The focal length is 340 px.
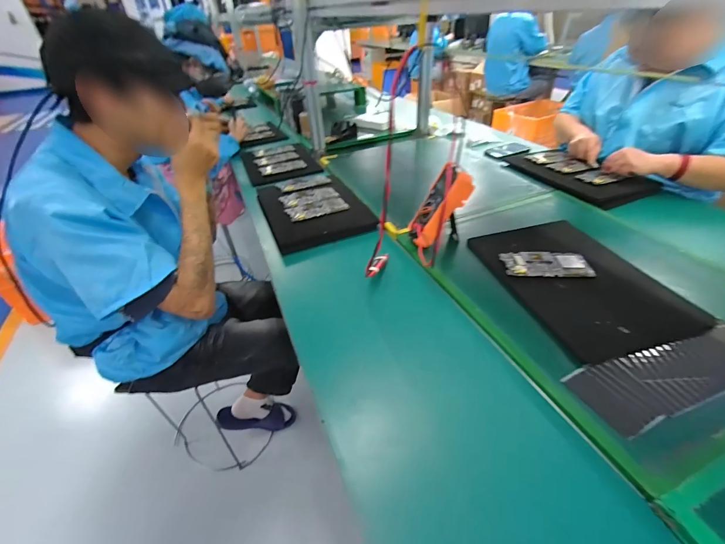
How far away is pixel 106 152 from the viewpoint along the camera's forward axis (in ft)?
1.991

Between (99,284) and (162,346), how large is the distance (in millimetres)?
233

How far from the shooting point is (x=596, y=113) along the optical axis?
1.004 m

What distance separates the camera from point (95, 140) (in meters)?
0.595

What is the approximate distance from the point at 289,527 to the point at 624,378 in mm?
1176

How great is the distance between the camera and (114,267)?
578 mm

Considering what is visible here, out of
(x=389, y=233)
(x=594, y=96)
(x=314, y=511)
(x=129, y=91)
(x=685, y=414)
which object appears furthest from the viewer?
(x=314, y=511)

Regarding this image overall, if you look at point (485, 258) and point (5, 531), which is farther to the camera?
point (5, 531)

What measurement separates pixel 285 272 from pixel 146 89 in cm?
39.4

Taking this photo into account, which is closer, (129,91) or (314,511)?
(129,91)

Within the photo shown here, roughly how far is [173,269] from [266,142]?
2.680 ft

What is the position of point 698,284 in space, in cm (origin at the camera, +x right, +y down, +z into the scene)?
(66.6, 2.5, 68.2)

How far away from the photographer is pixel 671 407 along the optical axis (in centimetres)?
44.1

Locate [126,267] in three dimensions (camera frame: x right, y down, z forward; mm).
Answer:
(-399, -8, 584)

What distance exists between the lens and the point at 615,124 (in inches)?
38.17

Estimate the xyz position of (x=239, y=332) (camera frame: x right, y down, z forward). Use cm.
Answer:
(-30.2, 14.7, 84.1)

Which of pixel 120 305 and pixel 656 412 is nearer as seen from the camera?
pixel 656 412

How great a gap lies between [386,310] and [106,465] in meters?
1.308

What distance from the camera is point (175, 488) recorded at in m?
1.292

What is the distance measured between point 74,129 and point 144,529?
1.357 m

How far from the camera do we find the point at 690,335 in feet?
1.732

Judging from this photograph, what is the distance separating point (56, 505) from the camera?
115.1cm

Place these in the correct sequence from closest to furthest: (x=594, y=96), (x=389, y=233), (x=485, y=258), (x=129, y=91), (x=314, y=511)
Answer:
(x=129, y=91), (x=485, y=258), (x=389, y=233), (x=594, y=96), (x=314, y=511)
